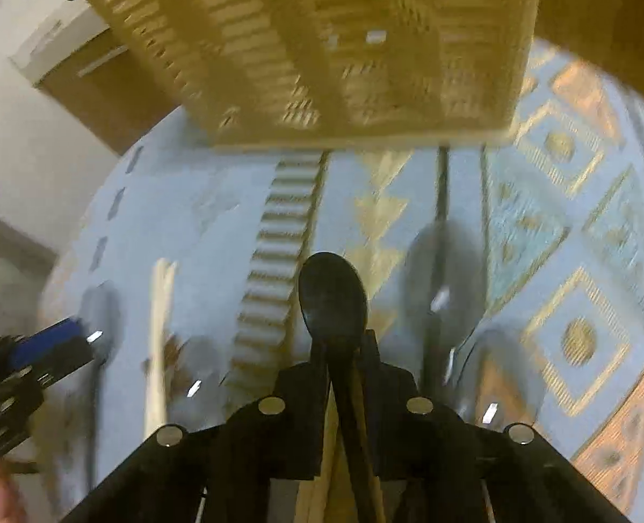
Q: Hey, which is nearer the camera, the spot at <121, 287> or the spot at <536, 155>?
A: the spot at <536, 155>
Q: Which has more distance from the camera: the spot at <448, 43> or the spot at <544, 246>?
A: the spot at <544, 246>
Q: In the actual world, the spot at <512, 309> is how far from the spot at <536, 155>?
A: about 9.2 centimeters
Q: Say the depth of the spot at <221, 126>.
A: about 18.1 centimeters
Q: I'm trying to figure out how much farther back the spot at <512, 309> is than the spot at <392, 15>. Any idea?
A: about 4.2 centimeters
